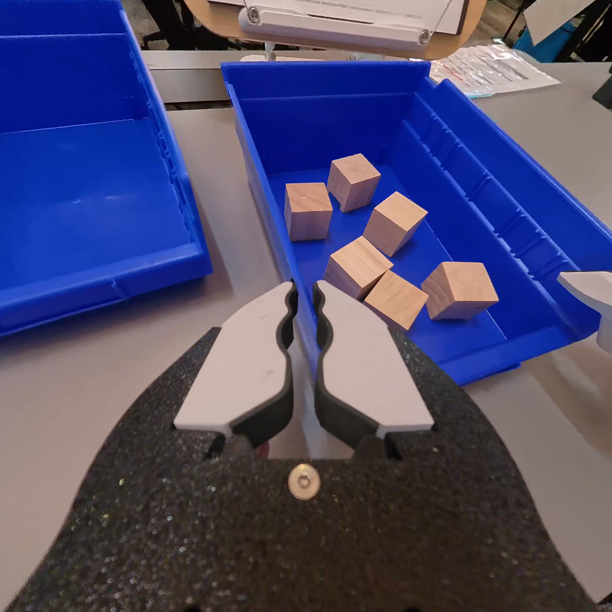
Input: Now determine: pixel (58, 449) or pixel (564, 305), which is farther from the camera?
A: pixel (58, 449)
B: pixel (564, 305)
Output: B: pixel (564, 305)
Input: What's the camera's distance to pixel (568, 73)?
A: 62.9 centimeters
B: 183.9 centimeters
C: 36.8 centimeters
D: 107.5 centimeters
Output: A: 62.9 centimeters
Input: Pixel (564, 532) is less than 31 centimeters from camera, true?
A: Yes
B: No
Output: A: Yes
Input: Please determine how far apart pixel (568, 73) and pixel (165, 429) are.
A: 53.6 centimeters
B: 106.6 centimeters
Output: B: 106.6 centimeters
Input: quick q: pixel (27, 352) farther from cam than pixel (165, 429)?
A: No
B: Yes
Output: B: Yes
